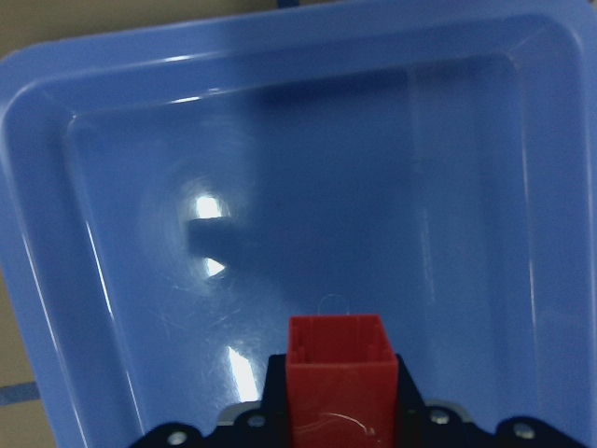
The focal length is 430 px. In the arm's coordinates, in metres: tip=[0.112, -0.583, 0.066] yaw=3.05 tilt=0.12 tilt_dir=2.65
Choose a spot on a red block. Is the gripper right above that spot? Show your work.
Red block: pixel (342, 378)
Where the gripper would land: (310, 313)
Gap right in the picture: about -0.003 m
Gap up in the picture: about 0.019 m, after correcting for the viewing angle (in raw pixels, the point is below the landing spot)
Picture right, in the arm's axes = (cos(yaw), sin(yaw)) = (cos(3.05), sin(3.05)) = (-0.996, 0.091)
Picture up, in the arm's axes = (-sin(yaw), cos(yaw)) = (-0.091, -0.996)
Move = gap right * picture right + gap up * picture up = -0.003 * (-0.996, 0.091) + 0.019 * (-0.091, -0.996) = (0.001, -0.019) m
Target = tip + move = (0.112, -0.583) + (0.001, -0.019) = (0.113, -0.602) m
Distance to move = sqrt(0.001^2 + (-0.019)^2) = 0.019 m
Lined up (within 0.02 m)? 0.019 < 0.02, so yes
